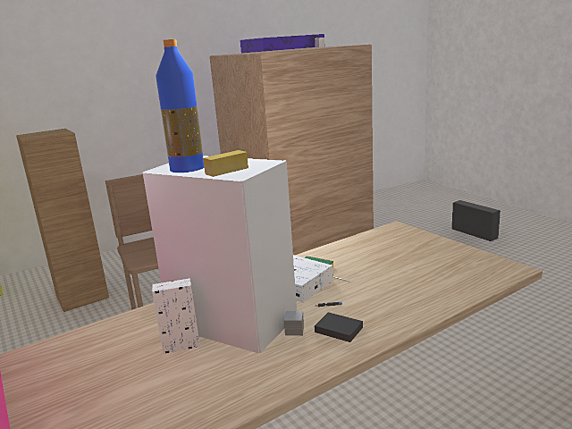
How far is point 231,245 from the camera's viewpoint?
3.856ft

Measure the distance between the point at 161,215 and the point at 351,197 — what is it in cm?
162.7

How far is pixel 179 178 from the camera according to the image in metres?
1.189

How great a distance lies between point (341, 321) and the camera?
1.323 metres

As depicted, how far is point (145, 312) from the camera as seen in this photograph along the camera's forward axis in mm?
1485

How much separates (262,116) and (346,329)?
1328 millimetres

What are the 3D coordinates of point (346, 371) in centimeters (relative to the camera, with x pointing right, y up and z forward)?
(14.2, -37.0, 115.9)

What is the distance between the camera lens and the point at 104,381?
3.885ft

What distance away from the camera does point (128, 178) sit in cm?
278.5

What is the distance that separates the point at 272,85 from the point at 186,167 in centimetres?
119.4

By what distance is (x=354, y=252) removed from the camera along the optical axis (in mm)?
1796

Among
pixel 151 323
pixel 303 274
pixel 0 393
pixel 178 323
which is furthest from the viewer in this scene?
pixel 303 274

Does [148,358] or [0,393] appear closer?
[0,393]

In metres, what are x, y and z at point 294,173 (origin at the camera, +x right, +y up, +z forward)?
(0.043, 0.205, 2.478)

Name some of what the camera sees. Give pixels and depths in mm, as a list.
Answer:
- bottle (179, 111): 1166 mm
- block (225, 163): 1168 mm
- box (175, 315): 1249 mm

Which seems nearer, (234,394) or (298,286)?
(234,394)

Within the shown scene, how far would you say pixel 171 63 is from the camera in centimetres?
114.3

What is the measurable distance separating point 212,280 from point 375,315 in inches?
18.62
